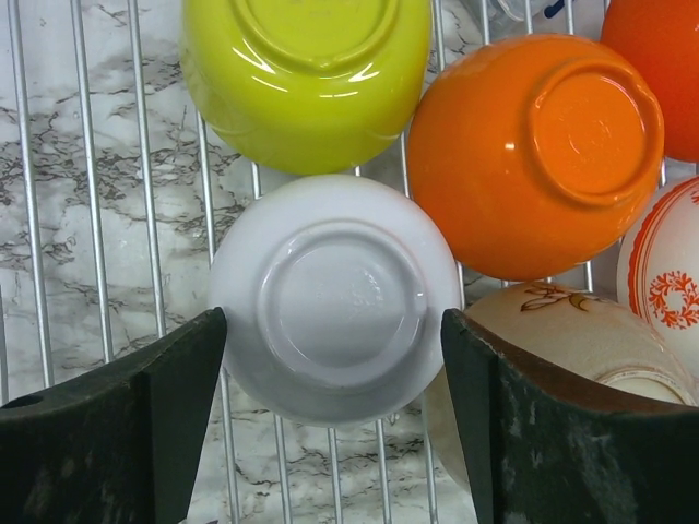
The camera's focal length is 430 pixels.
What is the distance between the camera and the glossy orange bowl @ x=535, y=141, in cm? Roughly 15.4 cm from the viewpoint.
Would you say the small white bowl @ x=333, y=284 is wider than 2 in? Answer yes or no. Yes.
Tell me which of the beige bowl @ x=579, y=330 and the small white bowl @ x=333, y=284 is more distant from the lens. Farther: the beige bowl
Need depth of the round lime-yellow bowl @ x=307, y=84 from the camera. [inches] Close to 5.9 in.
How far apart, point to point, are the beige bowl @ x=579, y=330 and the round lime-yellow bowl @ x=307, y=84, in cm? Roughly 13.8 cm.
